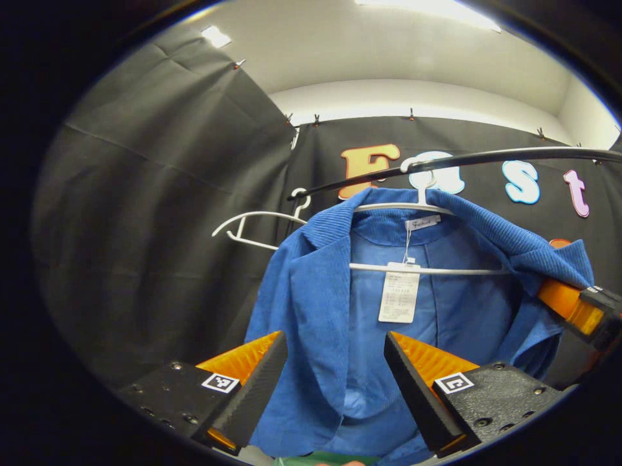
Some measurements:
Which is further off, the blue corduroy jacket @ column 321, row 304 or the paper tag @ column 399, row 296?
the paper tag
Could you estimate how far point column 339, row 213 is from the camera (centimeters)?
about 23.8 centimeters
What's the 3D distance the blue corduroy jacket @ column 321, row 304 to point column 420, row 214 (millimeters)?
about 193 millimeters
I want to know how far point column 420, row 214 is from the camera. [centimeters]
about 26.3 centimeters
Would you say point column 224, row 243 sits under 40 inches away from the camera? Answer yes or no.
yes
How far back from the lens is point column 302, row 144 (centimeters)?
about 109.6 centimeters
